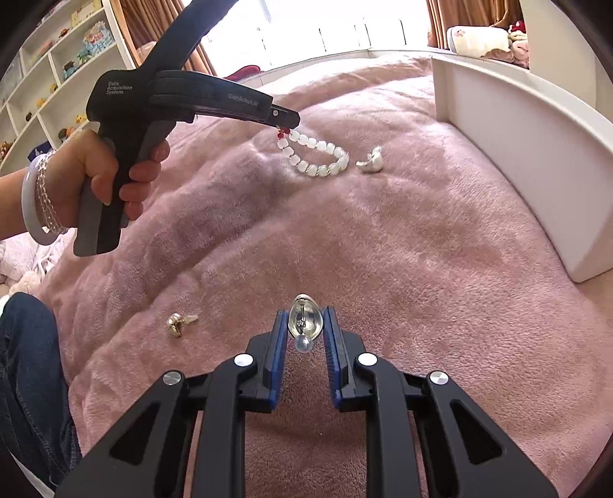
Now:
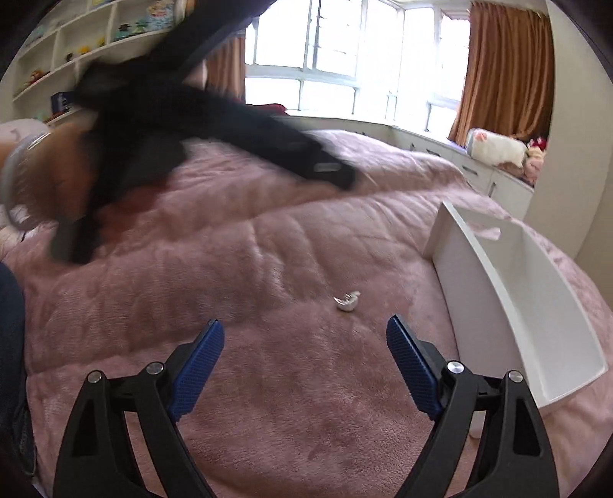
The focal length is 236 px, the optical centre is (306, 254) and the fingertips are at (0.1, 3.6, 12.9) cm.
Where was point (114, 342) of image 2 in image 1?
[132, 300]
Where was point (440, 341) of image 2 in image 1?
[491, 179]
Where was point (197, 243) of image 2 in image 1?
[199, 176]
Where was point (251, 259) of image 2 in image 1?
[255, 161]
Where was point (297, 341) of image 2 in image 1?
[326, 211]
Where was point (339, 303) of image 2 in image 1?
[363, 165]
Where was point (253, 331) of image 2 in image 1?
[273, 221]
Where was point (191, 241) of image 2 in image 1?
[193, 178]
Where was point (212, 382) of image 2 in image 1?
[234, 293]
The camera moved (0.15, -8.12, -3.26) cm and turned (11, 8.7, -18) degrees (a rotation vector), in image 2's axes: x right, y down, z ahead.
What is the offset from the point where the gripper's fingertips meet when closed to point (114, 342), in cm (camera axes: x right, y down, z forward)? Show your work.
In image 1: (132, 300)
Lens distortion: too large to triangulate
Depth ≈ 18.6 cm
Right of the camera ≈ -21.8 cm
Down from the camera ≈ 9.9 cm
Offset = (right, down, depth) - fingertips = (-21.8, 9.9, 18.6) - (0.1, 3.6, 12.9) = (-21.9, 6.3, 5.7) cm
Between the fingers? no
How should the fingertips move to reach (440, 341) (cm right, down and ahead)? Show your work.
In image 1: (491, 179)
Lens distortion: too large to triangulate
Depth ≈ 22.0 cm
Right of the camera ≈ 15.0 cm
Down from the camera ≈ 9.8 cm
Offset = (right, down, depth) - fingertips = (15.0, 9.8, 22.0) - (0.1, 3.6, 12.9) = (14.9, 6.2, 9.1) cm
Between the fingers? no
